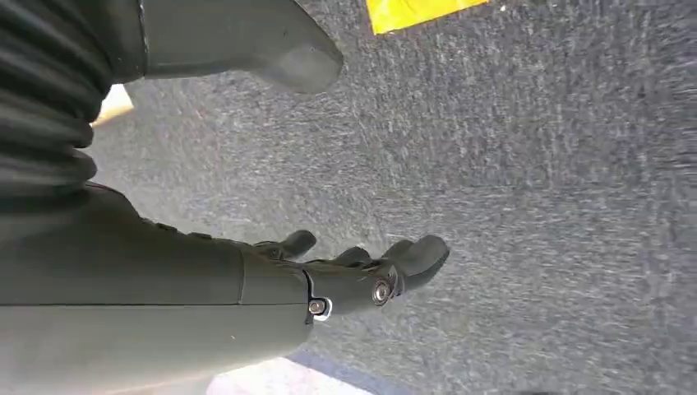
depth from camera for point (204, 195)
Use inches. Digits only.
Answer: 47.5
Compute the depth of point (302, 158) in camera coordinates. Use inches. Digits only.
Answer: 33.9
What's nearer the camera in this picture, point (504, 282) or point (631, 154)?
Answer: point (631, 154)
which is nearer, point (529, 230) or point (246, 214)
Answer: point (529, 230)
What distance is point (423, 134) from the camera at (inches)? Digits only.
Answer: 25.8
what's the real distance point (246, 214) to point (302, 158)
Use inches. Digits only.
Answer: 14.1
